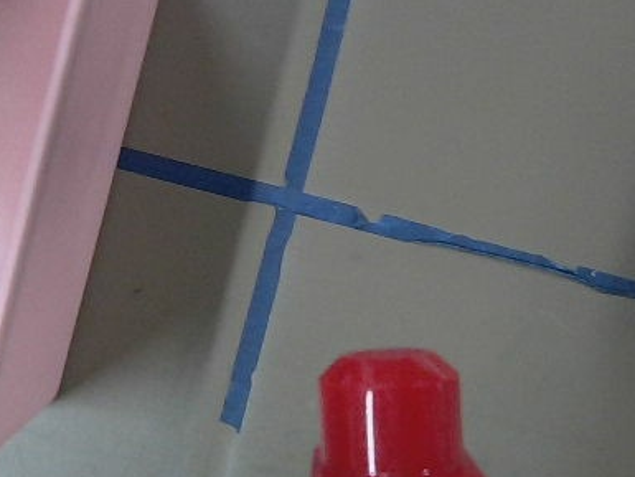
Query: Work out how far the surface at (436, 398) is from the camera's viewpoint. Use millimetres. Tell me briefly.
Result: Roughly 143 millimeters.
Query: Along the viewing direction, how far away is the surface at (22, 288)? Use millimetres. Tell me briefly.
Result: About 249 millimeters.
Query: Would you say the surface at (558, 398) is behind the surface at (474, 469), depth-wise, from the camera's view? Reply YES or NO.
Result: YES
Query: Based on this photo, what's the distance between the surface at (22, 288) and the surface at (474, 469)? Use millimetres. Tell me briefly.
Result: roughly 166 millimeters
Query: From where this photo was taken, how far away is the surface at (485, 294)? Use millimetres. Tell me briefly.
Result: Roughly 337 millimeters.
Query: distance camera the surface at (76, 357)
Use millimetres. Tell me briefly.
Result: Depth: 343 millimeters.
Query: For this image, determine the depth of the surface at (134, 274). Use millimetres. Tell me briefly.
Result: Roughly 342 millimeters from the viewpoint.
